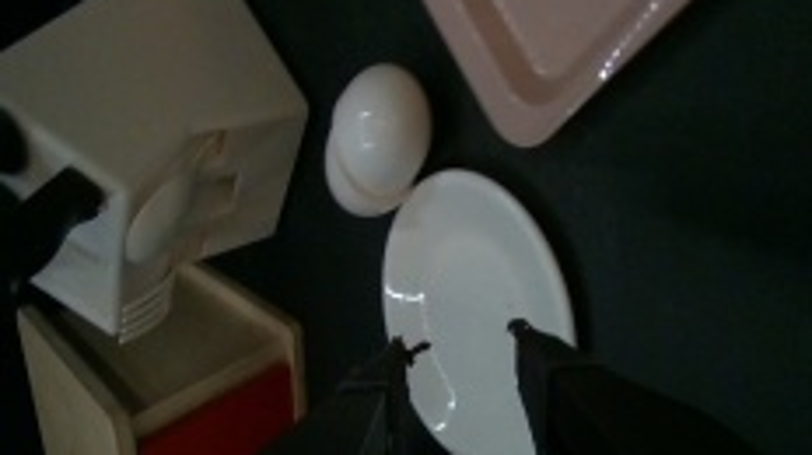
Q1. To bring the white egg at <376, 131> into the middle of the view after focusing on the white knife block at <159, 120>, should I tell the operator to pan right or left?
A1. Right

Q2. If the red box at <124, 453> were shoved to the right across the picture, would it head toward the middle or the edge?
A2. The middle

